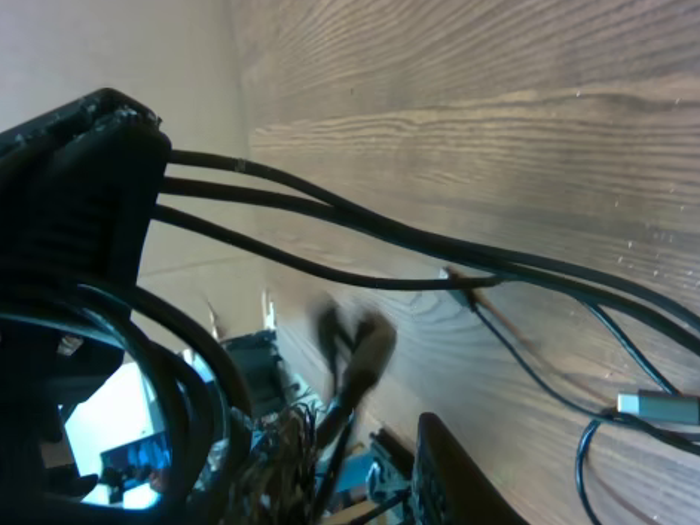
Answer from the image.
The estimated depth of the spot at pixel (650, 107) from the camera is 0.229 m.
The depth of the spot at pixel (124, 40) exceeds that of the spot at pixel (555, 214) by 0.453 m.
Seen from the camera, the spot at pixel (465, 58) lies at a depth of 0.335 m.
